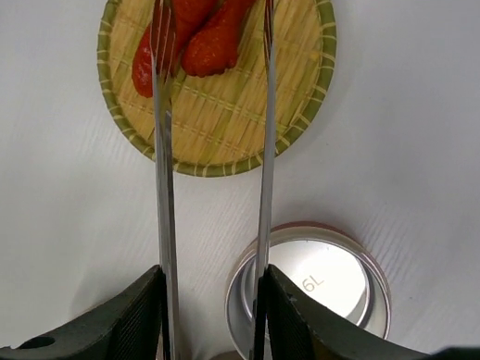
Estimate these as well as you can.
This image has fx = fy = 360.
To centre the steel lunch box tin @ (322,259) in the photo, should the camera be panned right or left?
[1] right
[2] left
1
If the image centre were the origin and the x-axis pointed right, would the steel lunch box tin @ (322,259)'s x value be negative or positive?
[1] negative
[2] positive
2
